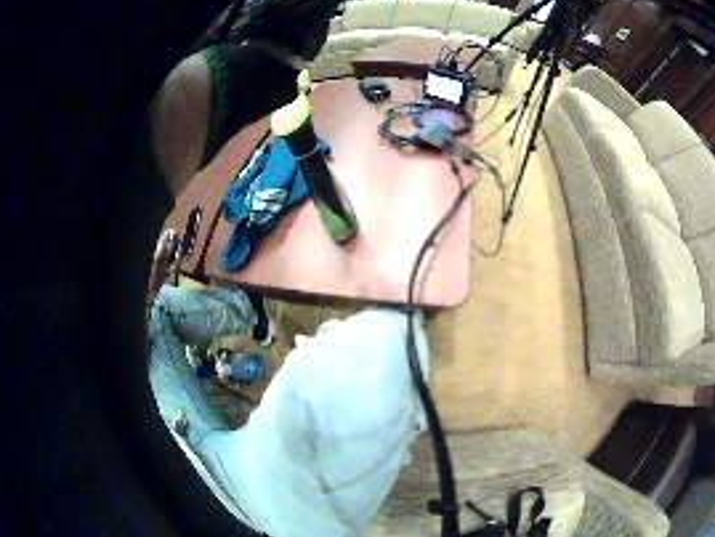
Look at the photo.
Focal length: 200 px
For the surface at (304,128) and the surface at (532,182), whose distance to the camera is larger? Tell me briefly.

the surface at (532,182)

How far into the scene is the surface at (267,237), counting from the camera? Tell me briefly.

It's roughly 41.8 centimetres from the lens.

How far away from the viewer does the surface at (392,264) sit? Tell me briefly.

About 33.5 centimetres.

Quick one: the surface at (546,155) or the surface at (365,107), which is farther out from the camera? Tell me briefly.

The surface at (546,155) is further.

Please tell me the depth of the surface at (418,174) as seen from the camera. Tell me briefly.

That's 39.3 centimetres.

I want to know how far the surface at (418,174) is from the surface at (392,264). Tell me briefly.

approx 21.5 centimetres

What is the Euclidean distance between the surface at (532,182) and the surface at (304,128)? Tell me briefly.

They're about 124.5 centimetres apart.

